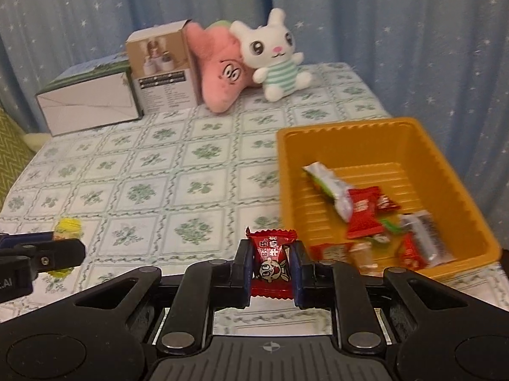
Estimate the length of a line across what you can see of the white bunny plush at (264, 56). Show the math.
True span ≈ 10.8 cm
Edge pixels: (246, 65), (294, 44)
Apparent span = √((294 − 246)² + (65 − 44)²) = 52 px
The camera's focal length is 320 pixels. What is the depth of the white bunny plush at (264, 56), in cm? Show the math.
Distance = focal length × true span ÷ apparent span = 320 × 10.8 ÷ 52 = 66.5 cm
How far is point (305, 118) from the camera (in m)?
0.596
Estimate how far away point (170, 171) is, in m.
0.515
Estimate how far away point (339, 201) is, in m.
0.388
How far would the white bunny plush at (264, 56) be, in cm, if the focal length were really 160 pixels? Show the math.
Distance = focal length × true span ÷ apparent span = 160 × 10.8 ÷ 52 = 33.2 cm
